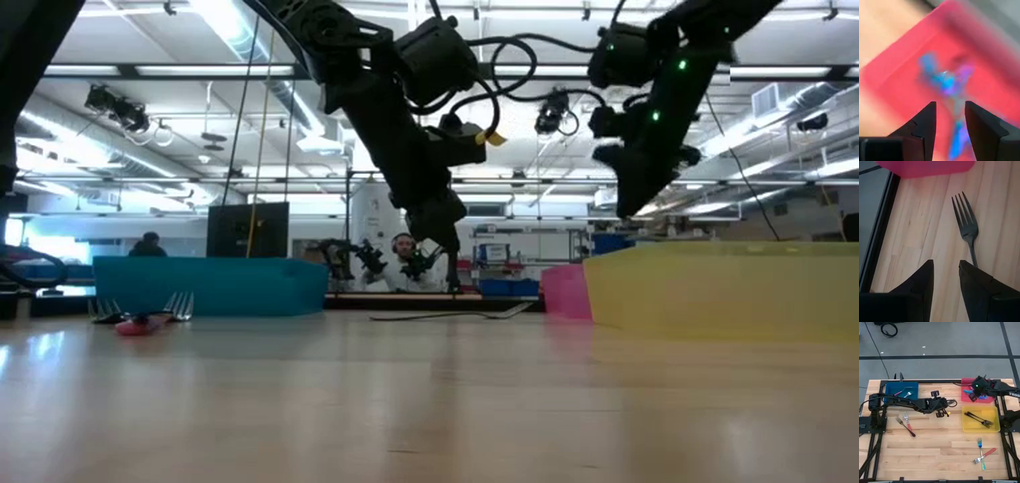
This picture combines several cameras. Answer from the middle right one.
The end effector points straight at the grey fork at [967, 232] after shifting 1.3 inches to the right and 0.1 inches up.
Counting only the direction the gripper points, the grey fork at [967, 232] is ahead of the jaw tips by 3.6 inches.
